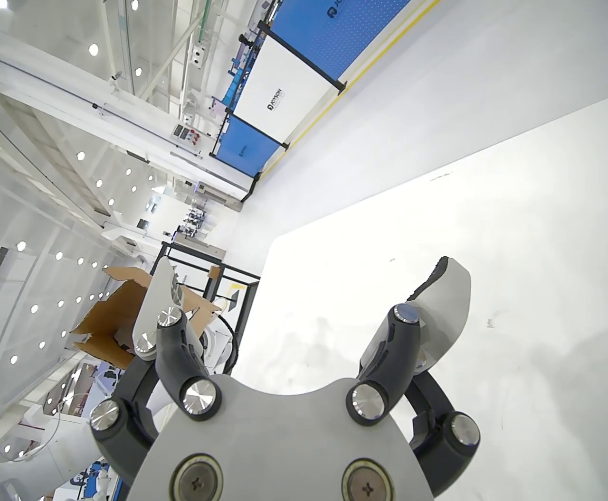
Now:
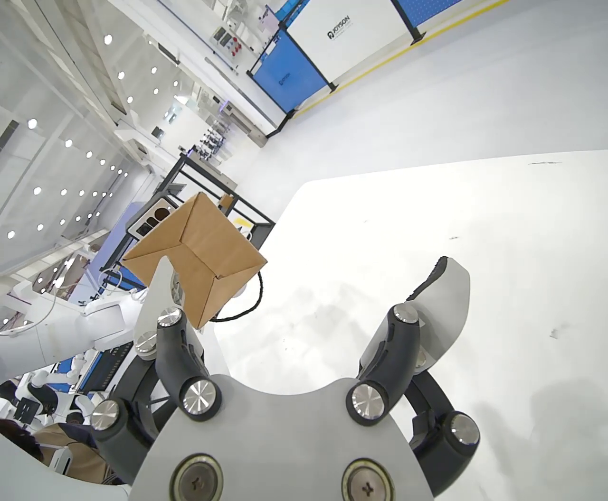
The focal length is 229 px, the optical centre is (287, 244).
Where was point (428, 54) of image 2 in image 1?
[354, 97]
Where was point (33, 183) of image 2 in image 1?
[29, 303]
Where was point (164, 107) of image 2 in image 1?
[144, 201]
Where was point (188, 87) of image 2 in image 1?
[163, 178]
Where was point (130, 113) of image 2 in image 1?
[113, 213]
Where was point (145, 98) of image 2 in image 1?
[125, 197]
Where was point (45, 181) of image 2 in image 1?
[41, 297]
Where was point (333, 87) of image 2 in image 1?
[286, 146]
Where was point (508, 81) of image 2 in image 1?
[425, 97]
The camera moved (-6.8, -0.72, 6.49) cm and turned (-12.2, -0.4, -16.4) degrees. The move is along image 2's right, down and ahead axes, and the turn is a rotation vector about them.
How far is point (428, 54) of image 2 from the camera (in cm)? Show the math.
Match in image 1: (354, 97)
Lens distortion: too large to triangulate
Depth by eye ~ 185.6 cm
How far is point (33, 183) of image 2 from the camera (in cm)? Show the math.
Match in image 1: (29, 303)
Lens distortion: too large to triangulate
Depth by eye ~ 388.3 cm
